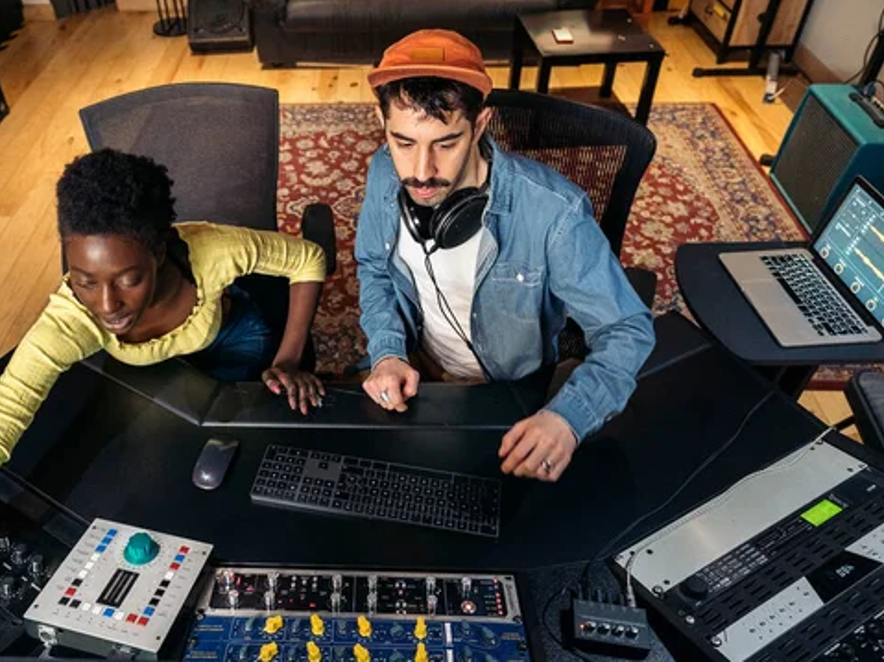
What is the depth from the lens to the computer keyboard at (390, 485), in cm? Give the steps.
Opposite edges: (255, 474), (501, 510)
Physical size across the view ≈ 37.4 cm
Size in the image = √((501 − 255)² + (510 − 474)²) = 249 px
Focal length ≈ 720 px
Depth = focal length × physical size / size in the image = 720 × 37.4 / 249 = 108.1 cm
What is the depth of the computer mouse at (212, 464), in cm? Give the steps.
Opposite edges: (225, 439), (201, 490)
Physical size across the view ≈ 8.7 cm
Size in the image = √((225 − 201)² + (490 − 439)²) = 56 px
Depth = focal length × physical size / size in the image = 720 × 8.7 / 56 = 111.9 cm
